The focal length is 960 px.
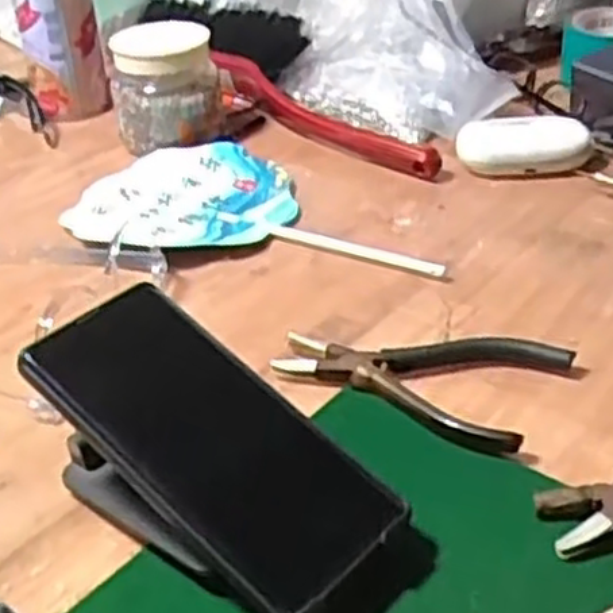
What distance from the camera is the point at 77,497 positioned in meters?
0.43

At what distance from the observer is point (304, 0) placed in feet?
2.72

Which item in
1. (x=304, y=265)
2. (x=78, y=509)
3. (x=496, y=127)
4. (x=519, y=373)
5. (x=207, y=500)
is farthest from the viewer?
(x=496, y=127)

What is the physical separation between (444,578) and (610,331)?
195 mm

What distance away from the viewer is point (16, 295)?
587 millimetres

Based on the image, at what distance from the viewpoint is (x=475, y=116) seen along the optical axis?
0.67 metres

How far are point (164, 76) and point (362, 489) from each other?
0.43 m

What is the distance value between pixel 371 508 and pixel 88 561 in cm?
12.3

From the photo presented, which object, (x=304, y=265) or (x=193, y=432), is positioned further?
(x=304, y=265)

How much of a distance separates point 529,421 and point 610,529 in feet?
0.28

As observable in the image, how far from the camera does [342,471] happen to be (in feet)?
1.30

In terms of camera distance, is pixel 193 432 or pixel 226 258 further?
pixel 226 258

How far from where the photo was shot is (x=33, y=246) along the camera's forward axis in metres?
0.62

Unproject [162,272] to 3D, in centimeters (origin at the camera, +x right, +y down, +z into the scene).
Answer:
(-8.7, -2.1, 58.4)

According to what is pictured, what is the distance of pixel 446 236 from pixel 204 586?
29.5cm

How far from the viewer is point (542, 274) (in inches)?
22.12

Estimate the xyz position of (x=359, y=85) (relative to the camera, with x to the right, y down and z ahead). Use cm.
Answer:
(4.2, -17.2, 74.3)

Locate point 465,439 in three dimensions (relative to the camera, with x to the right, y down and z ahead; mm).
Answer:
(73, 61, 441)

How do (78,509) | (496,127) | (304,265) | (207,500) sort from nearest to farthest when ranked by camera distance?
1. (207,500)
2. (78,509)
3. (304,265)
4. (496,127)

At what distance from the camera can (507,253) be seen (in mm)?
585

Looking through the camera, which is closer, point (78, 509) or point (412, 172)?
point (78, 509)

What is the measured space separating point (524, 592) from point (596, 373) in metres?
0.15

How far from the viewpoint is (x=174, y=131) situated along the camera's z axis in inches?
28.43
